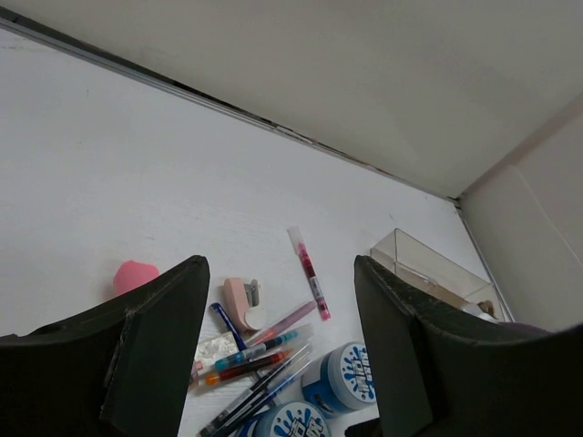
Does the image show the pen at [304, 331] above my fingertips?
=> Nope.
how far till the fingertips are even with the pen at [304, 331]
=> 8.6 cm from the fingertips.
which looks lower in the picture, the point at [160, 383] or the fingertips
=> The point at [160, 383] is lower in the picture.
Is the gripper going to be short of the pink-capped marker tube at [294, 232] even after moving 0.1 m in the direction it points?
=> Yep
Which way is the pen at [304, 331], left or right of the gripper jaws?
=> It's right for the pen at [304, 331].
